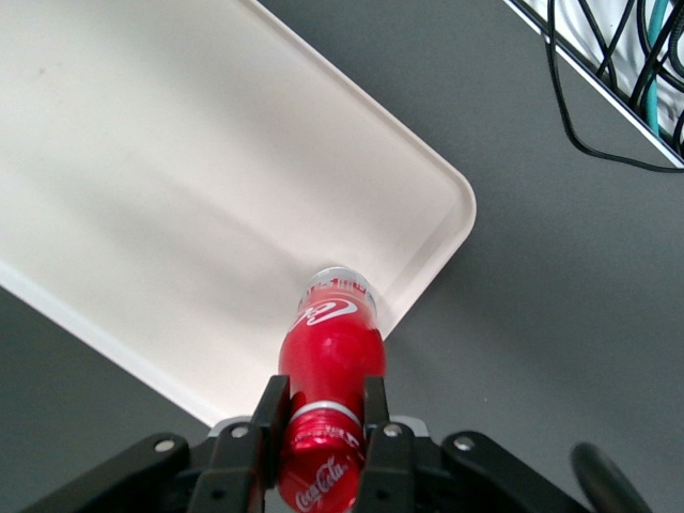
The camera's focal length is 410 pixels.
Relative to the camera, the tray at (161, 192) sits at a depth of 29 cm.
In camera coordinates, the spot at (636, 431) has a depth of 34 cm.
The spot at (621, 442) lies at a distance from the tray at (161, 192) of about 42 cm.
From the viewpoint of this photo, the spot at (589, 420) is 34 cm away.
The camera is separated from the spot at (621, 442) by 34 cm.
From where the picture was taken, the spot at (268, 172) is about 29 cm away.
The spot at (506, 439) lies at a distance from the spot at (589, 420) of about 7 cm.
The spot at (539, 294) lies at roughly 32 cm from the camera.
